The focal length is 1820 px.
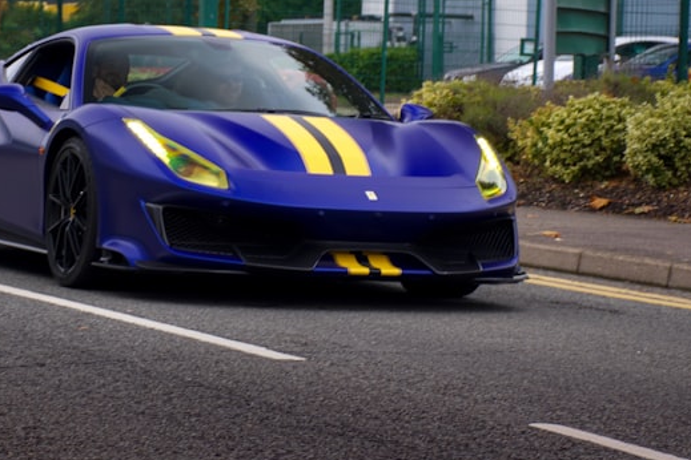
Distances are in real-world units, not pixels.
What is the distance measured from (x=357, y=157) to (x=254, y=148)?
48 centimetres

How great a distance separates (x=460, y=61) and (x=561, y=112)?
13.4 metres

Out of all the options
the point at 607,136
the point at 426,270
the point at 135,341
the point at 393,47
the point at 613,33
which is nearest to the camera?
the point at 135,341

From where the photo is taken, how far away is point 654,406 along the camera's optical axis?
595 centimetres

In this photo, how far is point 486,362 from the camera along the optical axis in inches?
263

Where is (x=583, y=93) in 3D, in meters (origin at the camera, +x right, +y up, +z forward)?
(2.10, 1.21, 16.21)

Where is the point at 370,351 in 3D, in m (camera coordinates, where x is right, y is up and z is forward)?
(0.09, -0.45, 6.81)

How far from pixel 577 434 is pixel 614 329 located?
2.57 m

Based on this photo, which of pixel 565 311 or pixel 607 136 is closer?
pixel 565 311

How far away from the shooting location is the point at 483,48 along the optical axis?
2815cm

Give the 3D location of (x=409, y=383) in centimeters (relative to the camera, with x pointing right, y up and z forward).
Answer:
(21, -51, 613)

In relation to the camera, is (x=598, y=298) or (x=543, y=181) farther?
(x=543, y=181)

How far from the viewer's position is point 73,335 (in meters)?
6.95

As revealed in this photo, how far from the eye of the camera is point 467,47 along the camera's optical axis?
27.9 meters

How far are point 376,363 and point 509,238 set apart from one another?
203 cm

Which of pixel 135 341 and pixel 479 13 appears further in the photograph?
pixel 479 13

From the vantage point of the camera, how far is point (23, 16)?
29006 millimetres

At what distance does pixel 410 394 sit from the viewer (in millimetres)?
5929

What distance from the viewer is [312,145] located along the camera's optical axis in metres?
8.15

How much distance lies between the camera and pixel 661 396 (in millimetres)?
6140

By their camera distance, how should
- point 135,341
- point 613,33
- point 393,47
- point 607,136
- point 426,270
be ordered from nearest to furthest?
1. point 135,341
2. point 426,270
3. point 607,136
4. point 613,33
5. point 393,47

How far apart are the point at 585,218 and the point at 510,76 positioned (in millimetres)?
13070

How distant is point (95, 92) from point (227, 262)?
4.86ft
